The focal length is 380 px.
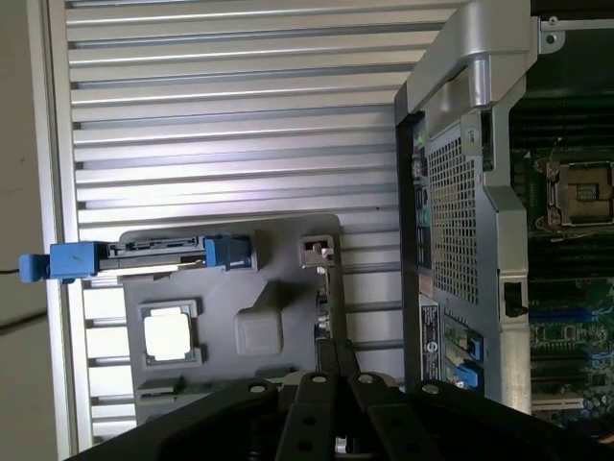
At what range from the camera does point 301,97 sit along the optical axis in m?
0.378

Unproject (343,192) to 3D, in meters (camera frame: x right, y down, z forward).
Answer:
(0.036, -0.042, 0.380)

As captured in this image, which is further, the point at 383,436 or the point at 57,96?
the point at 57,96

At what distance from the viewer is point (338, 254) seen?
37.6 centimetres

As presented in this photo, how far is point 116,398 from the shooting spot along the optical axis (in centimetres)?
38.2

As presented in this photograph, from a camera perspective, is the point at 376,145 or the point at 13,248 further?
the point at 13,248

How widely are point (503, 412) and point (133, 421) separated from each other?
0.393m

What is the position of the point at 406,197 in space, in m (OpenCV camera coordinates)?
(0.093, -0.035, 0.358)

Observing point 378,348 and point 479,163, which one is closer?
point 479,163

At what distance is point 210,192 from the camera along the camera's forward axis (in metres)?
0.379

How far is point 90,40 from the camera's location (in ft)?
1.233

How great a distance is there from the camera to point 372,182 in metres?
0.379

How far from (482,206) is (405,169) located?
140 millimetres

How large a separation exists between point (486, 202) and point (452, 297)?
9.0 cm

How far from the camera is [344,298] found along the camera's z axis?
0.381 m

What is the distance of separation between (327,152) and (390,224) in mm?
96

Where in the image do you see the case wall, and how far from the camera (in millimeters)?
(460, 192), 256 millimeters

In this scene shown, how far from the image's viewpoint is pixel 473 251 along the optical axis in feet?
0.787
